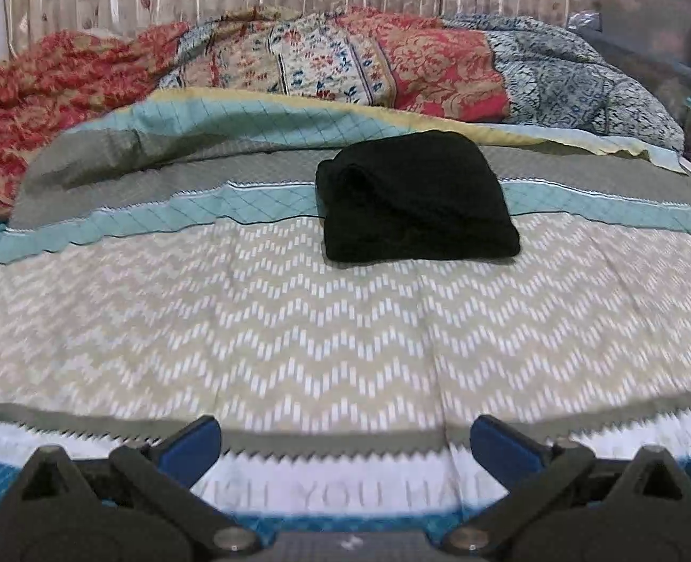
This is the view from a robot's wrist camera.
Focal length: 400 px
**Question:** Looking at this photo, what's the depth of the spot at pixel x=362, y=462? No need to be exact.
**Answer:** 9 inches

**Question:** Find the black pants and give the pixel.
**Answer:** x=415, y=200

**Question:** Which is farther away in this picture, the spot at pixel x=364, y=27 or the spot at pixel x=461, y=518?
**Answer:** The spot at pixel x=364, y=27

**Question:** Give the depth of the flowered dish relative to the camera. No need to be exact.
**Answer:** Not in frame

